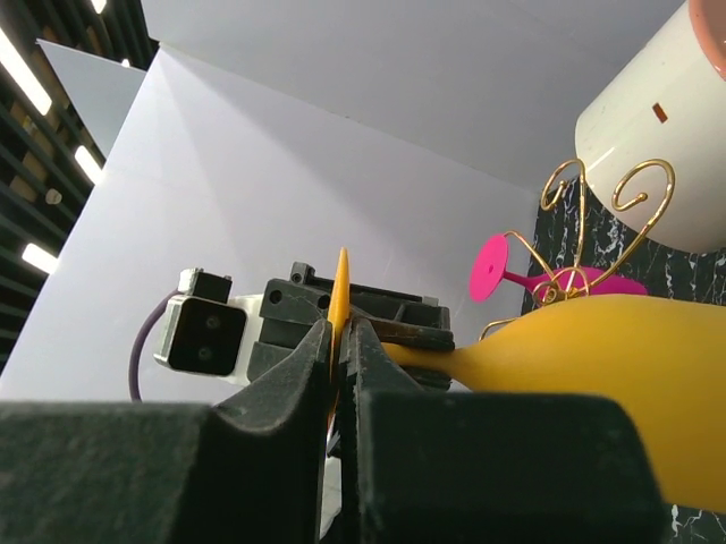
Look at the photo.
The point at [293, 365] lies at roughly 0.10 meters from the camera.
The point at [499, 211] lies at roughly 1.09 meters from the camera.
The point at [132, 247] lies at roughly 0.87 meters from the camera.
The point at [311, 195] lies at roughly 0.98 meters from the camera.
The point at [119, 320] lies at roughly 0.84 meters from the camera.
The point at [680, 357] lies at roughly 0.13 meters from the camera.
